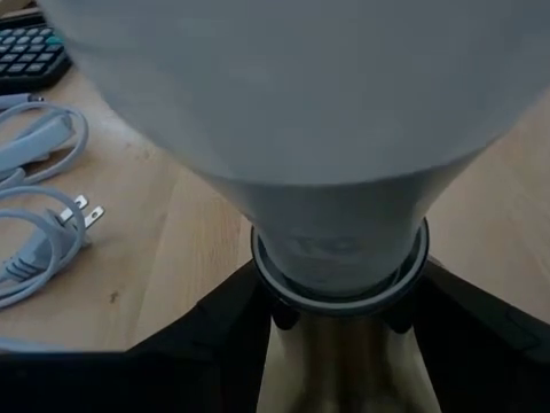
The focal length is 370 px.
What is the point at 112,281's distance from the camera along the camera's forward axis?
0.600 feet

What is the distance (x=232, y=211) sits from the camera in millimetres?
198

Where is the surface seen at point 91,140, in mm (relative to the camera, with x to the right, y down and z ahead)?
(-131, -47, 276)

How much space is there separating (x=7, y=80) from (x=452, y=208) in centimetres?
37.7

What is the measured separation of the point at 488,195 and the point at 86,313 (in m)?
0.194

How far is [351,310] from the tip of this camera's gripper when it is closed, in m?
0.030

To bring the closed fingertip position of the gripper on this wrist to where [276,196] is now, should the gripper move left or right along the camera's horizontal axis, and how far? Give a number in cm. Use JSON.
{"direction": "left", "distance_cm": 1.9}

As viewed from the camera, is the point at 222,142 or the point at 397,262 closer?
the point at 222,142

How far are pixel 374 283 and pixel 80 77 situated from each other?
1.212 feet

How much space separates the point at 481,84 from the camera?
0.038 meters

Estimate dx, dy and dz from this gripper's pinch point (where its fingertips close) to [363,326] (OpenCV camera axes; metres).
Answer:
(0.010, 0.020, 0.013)

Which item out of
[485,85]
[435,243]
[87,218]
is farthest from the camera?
[87,218]

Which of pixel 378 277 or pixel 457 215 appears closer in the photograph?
pixel 378 277

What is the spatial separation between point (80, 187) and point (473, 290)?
231mm

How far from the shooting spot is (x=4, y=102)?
0.333 m

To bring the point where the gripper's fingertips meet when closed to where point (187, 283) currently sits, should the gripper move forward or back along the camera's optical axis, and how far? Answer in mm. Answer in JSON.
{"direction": "forward", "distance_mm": 64}

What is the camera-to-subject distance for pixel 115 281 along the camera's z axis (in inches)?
7.19

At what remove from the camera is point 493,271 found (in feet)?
0.469

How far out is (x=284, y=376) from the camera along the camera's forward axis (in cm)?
12.1

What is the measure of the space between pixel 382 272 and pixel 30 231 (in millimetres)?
216

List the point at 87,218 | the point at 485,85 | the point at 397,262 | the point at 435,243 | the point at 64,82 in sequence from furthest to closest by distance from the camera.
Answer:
the point at 64,82 → the point at 87,218 → the point at 435,243 → the point at 397,262 → the point at 485,85

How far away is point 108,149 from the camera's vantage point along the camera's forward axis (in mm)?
263

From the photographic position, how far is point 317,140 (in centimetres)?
4.1

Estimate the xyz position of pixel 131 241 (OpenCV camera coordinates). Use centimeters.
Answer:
(-7.4, 1.8, 19.8)

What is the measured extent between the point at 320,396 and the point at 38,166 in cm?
24.2

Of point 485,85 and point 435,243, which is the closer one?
point 485,85

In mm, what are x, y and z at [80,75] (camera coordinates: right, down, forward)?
(-180, -122, 359)
